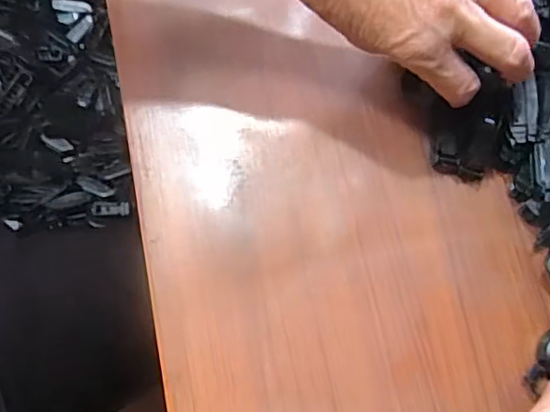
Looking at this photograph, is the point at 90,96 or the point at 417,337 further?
the point at 90,96

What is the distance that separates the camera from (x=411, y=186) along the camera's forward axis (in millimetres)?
361

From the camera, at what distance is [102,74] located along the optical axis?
2.554 ft

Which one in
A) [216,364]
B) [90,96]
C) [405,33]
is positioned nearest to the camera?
[405,33]

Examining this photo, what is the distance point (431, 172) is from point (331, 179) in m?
0.07

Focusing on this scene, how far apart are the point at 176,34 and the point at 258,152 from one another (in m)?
0.10

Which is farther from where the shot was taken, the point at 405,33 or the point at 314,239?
the point at 314,239

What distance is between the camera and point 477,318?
0.34 m

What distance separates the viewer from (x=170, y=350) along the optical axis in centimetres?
33.1

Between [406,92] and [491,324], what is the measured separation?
158 millimetres

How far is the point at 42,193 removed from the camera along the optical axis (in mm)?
759

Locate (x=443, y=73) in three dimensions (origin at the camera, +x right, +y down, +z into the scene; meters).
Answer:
(0.089, -0.070, 0.293)

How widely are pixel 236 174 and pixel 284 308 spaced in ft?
0.29

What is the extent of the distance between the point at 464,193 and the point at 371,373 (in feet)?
0.42

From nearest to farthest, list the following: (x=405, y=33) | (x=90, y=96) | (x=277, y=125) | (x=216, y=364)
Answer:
(x=405, y=33) → (x=216, y=364) → (x=277, y=125) → (x=90, y=96)

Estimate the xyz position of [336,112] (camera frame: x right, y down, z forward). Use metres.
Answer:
(0.040, -0.062, 0.373)

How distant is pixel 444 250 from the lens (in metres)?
0.36

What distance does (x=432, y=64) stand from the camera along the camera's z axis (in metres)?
0.29

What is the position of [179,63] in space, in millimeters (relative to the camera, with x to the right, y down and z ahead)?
(-62, -94, 376)

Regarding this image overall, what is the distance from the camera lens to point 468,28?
280mm

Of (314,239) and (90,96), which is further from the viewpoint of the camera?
(90,96)

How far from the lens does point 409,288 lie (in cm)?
35.1

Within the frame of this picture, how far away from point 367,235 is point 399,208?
2.8 centimetres
